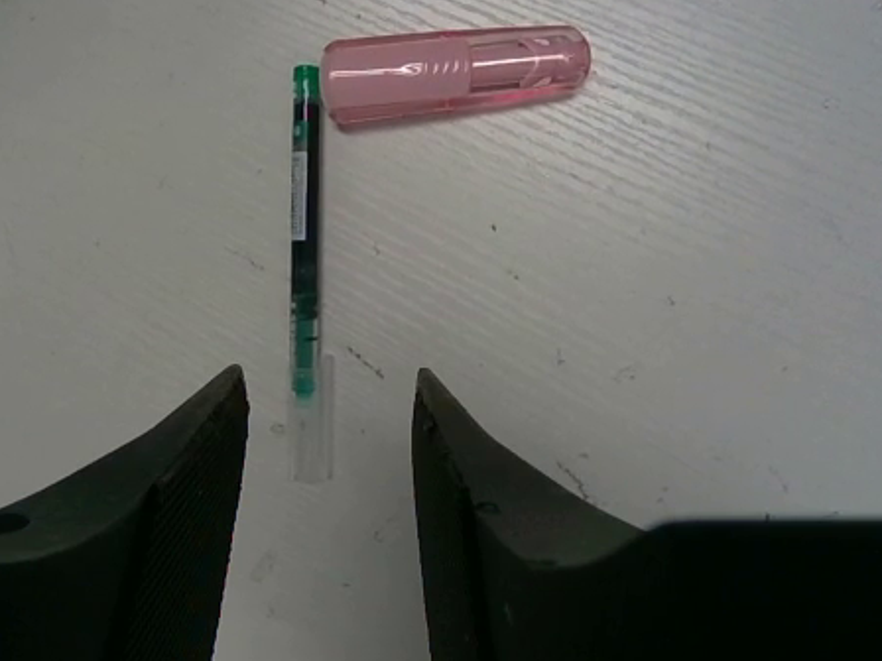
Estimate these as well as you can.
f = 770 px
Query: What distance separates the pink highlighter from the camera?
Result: Approximately 0.246 m.
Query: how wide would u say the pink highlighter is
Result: Approximately 0.025 m.
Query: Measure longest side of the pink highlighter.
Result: Approximately 0.085 m.
